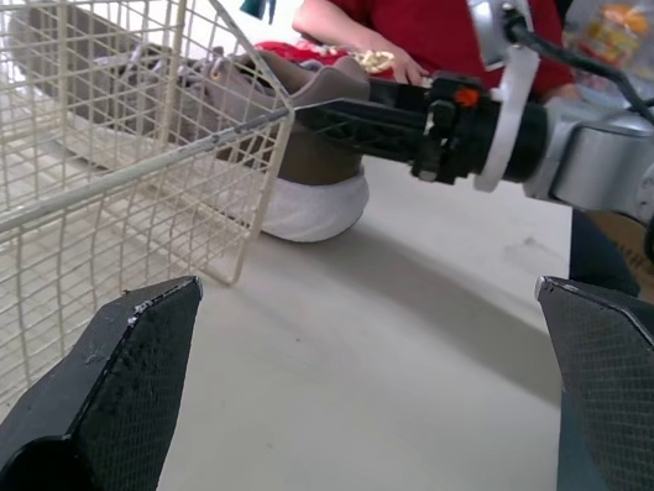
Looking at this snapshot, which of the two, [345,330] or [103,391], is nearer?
[103,391]

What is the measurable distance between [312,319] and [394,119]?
0.116 m

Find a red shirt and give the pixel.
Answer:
(423, 9)

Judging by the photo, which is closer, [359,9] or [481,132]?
[481,132]

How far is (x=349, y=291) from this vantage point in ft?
0.978

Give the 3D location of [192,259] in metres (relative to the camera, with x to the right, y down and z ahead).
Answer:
(-0.074, 0.007, 0.266)

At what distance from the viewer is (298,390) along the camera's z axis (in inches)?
9.02

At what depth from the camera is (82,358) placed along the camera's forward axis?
0.066 m

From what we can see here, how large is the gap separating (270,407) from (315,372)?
1.27 inches

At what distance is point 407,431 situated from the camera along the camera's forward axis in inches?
9.05

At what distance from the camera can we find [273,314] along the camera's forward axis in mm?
263

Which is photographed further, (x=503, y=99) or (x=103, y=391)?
(x=503, y=99)

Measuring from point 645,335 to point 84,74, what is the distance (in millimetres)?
298

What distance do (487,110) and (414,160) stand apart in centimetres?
4.8

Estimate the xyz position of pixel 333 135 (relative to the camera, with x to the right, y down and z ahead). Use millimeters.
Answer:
(3, -60, 269)

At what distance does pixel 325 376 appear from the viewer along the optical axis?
241mm

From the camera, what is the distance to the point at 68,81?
10.73 inches

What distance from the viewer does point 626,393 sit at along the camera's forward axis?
0.232 feet
